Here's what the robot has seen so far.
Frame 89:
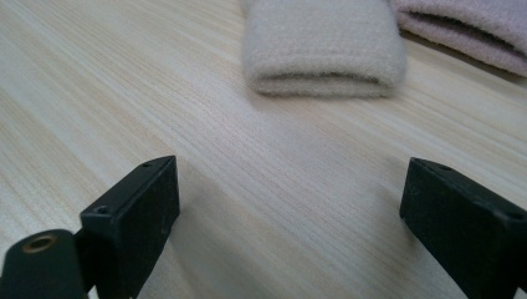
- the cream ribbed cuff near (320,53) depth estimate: 11.2 centimeters
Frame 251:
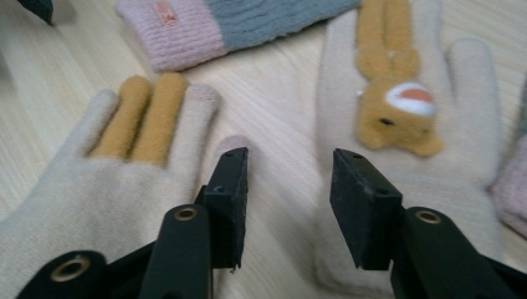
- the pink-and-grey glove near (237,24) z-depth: 18.1 centimeters
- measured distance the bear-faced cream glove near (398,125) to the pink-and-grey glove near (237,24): 12.1 centimeters
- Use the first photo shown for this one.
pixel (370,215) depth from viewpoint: 10.0 centimeters
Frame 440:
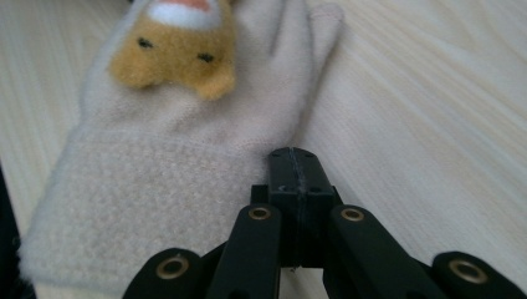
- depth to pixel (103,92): 10.1 centimeters
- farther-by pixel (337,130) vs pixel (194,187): 3.7 centimeters
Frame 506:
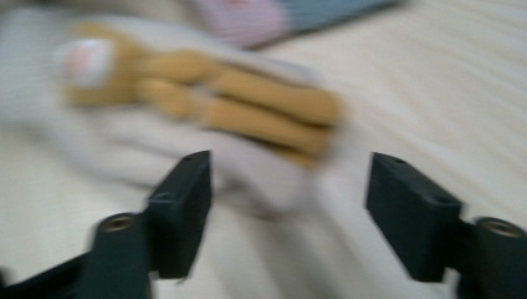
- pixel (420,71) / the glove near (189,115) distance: 14.2 centimeters
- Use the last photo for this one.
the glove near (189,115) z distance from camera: 13.8 centimeters
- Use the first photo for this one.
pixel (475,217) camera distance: 6.3 centimeters
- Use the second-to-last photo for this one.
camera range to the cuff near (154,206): 9.0 centimeters
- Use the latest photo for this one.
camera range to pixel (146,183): 14.5 centimeters
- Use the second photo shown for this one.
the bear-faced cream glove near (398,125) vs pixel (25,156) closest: the bear-faced cream glove near (398,125)
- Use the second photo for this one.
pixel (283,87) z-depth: 16.9 centimeters
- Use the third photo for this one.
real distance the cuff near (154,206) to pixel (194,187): 1.4 centimeters
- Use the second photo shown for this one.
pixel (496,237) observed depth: 11.2 centimeters
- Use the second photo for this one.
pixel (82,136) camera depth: 13.7 centimeters
